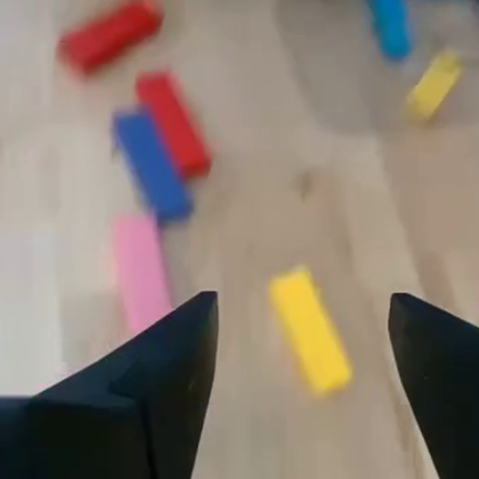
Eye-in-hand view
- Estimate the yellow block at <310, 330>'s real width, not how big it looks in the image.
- 2.8cm
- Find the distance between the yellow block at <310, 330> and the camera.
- 25.7cm
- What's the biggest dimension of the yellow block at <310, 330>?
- 7.2cm
